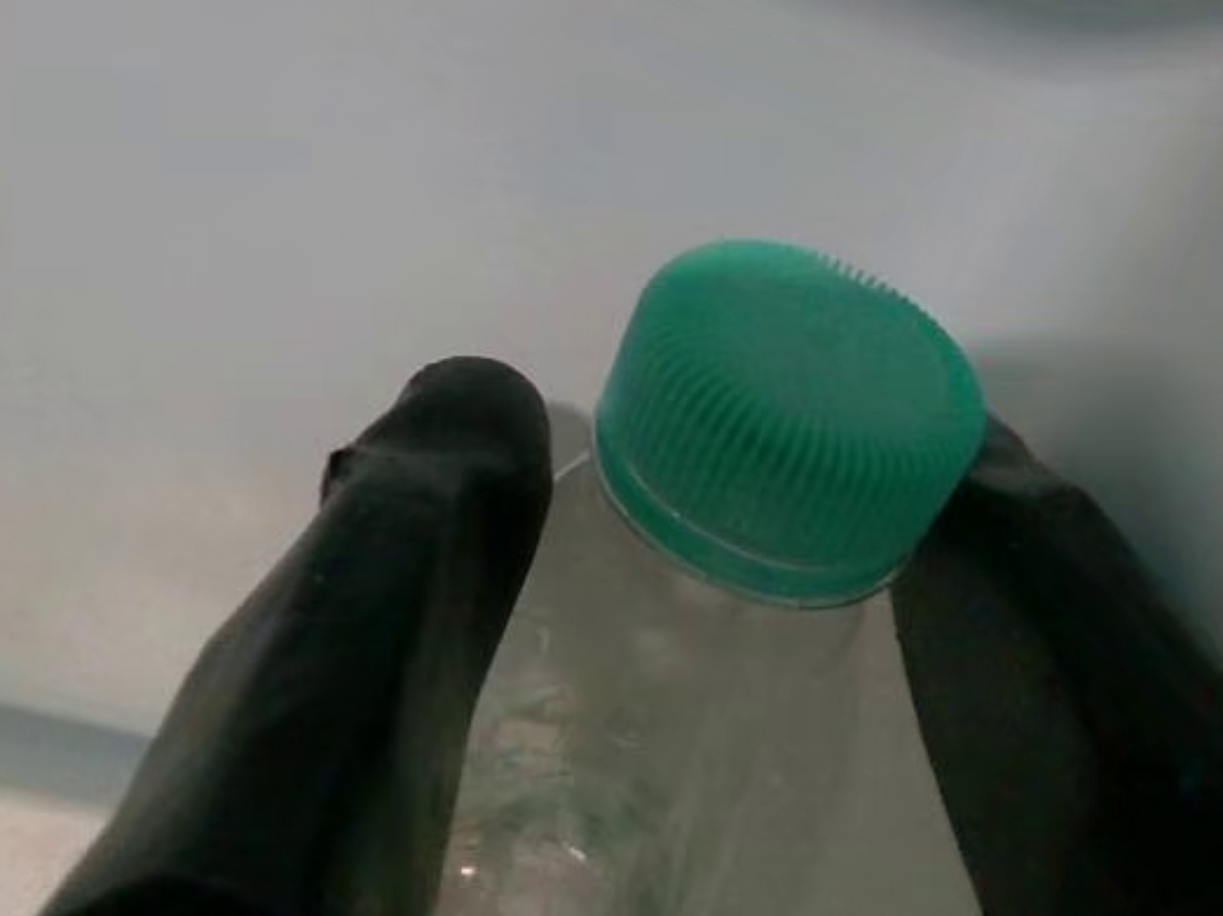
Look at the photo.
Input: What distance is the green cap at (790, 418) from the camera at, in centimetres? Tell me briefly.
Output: Maybe 7.4 centimetres.
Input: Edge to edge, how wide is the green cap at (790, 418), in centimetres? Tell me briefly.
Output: Best guess: 3.0 centimetres.
